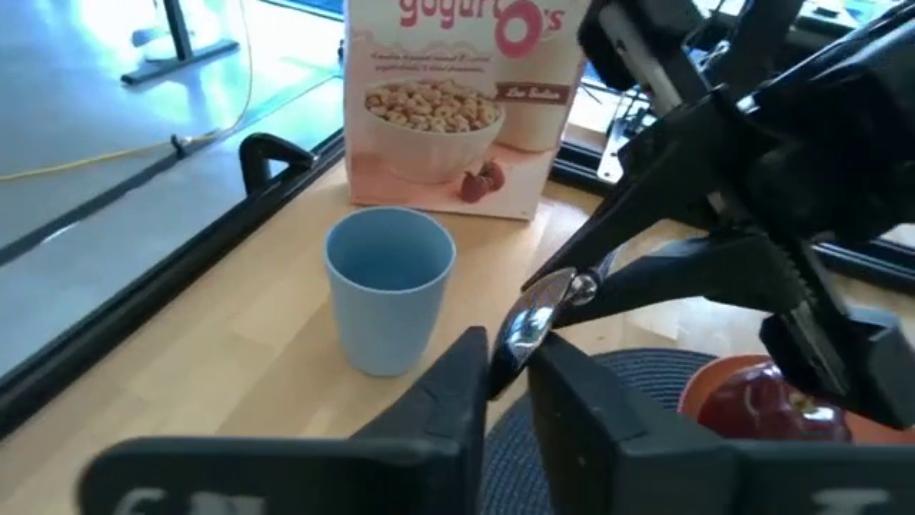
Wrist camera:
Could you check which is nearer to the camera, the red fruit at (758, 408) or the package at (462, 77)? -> the red fruit
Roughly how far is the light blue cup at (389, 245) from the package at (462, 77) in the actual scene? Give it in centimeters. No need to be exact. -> 17 cm
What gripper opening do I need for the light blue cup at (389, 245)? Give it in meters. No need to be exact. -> 0.06 m
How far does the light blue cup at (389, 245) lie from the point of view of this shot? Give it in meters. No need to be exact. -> 0.32 m
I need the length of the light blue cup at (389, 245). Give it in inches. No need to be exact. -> 5 in
